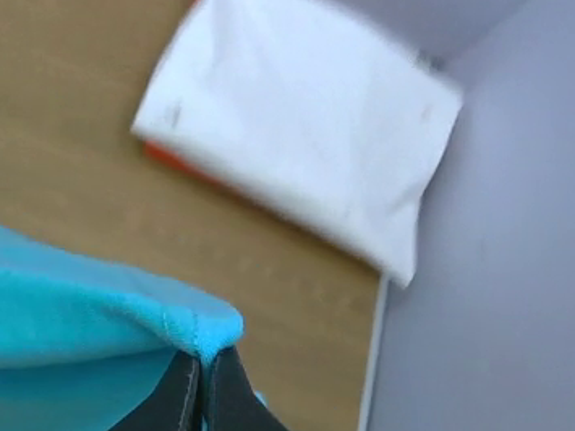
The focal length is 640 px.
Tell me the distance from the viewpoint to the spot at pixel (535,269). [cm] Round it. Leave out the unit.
48
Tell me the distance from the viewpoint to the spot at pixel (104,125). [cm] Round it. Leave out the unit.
51
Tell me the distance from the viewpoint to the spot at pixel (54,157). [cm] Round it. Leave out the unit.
48
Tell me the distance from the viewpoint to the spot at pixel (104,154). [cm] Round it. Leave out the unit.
50
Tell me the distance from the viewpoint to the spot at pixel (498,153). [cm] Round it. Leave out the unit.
59
